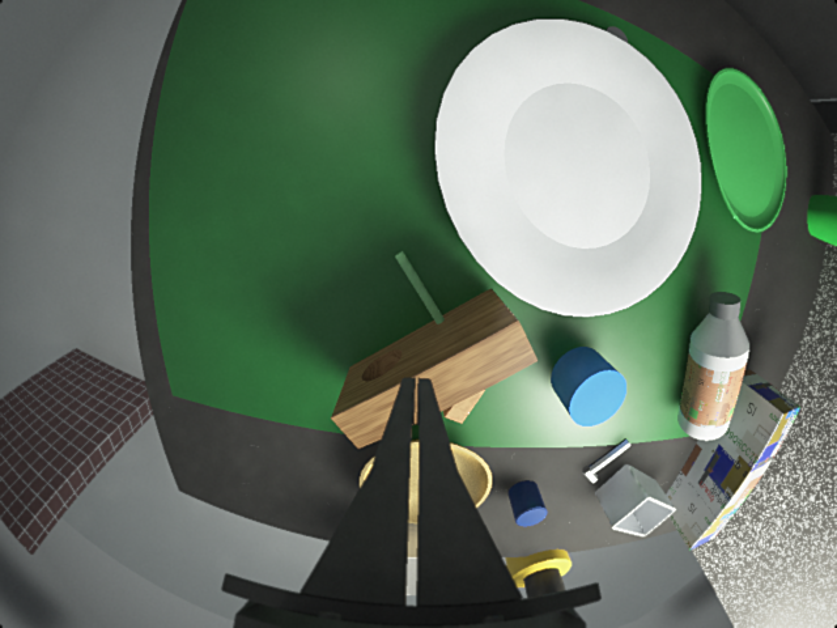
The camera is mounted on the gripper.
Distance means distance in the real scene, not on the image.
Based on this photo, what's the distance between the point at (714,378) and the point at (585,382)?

around 13.5 cm

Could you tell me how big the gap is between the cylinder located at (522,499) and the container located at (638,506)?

around 8.4 cm

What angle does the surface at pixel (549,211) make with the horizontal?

around 0°

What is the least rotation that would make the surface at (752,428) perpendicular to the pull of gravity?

around 90°

